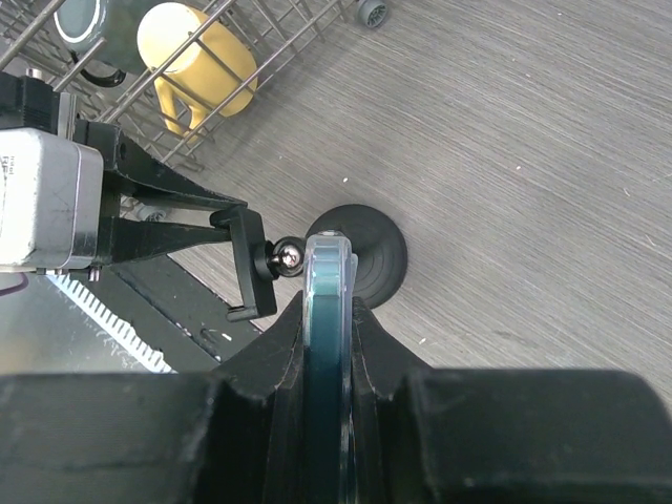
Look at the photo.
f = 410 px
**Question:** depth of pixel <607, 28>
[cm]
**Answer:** 38.1 cm.

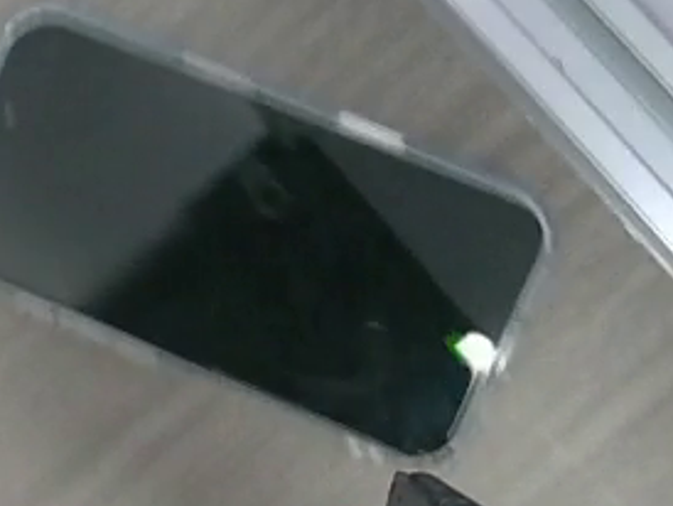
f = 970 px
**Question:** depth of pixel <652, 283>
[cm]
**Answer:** 25.8 cm.

